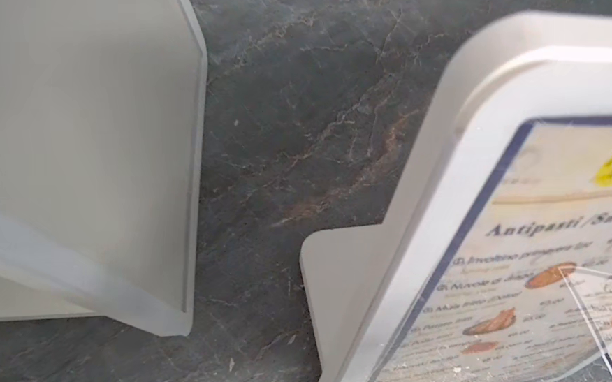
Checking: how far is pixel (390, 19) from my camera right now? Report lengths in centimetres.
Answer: 35.9 cm
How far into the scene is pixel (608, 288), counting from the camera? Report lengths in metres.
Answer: 0.149 m
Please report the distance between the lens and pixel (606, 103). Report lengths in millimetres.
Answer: 77 mm
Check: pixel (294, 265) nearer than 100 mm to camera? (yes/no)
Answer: no
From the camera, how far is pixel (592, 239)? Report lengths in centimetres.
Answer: 11.5 cm
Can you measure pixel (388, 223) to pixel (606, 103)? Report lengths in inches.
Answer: 1.8 in
